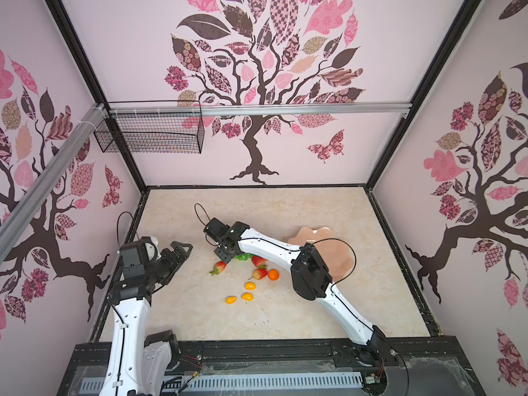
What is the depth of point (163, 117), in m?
0.93
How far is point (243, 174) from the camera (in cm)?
122.0
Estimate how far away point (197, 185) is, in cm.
127.3
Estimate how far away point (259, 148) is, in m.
1.12
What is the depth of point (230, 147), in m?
1.10
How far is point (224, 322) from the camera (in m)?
0.82
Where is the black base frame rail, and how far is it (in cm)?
(422, 363), 74.5 cm
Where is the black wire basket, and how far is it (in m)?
(139, 122), 0.943 m
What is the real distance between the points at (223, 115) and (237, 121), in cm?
6.5
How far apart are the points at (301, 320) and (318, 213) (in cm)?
49.7
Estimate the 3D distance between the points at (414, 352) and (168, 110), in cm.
120.8
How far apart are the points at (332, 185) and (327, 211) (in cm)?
16.7
